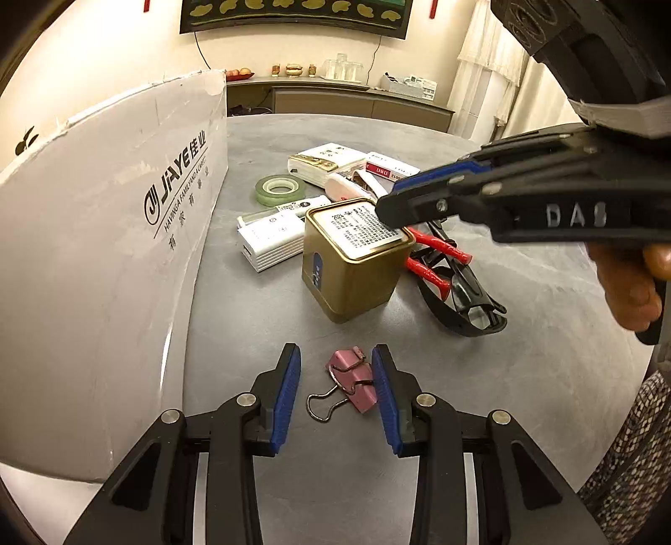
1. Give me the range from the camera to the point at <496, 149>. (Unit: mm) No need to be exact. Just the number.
108
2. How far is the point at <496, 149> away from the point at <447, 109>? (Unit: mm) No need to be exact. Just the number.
1759
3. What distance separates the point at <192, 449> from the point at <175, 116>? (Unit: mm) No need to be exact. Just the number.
150
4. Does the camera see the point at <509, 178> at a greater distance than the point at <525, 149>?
Nope.
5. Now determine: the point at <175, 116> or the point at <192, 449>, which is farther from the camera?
point at <175, 116>
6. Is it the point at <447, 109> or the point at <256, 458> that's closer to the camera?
point at <256, 458>
